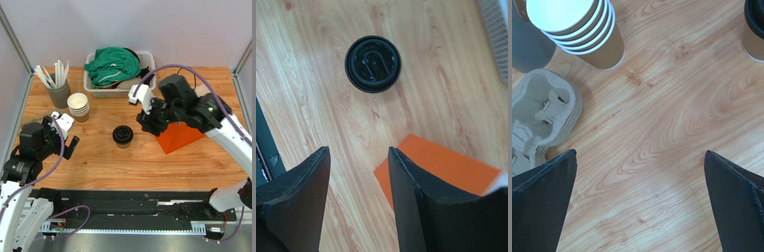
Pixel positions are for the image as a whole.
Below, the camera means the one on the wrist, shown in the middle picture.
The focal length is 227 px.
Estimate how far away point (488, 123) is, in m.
0.48
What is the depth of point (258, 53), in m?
0.42
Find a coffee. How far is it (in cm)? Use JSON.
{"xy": [373, 63], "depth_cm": 34.3}
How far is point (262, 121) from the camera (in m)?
0.43
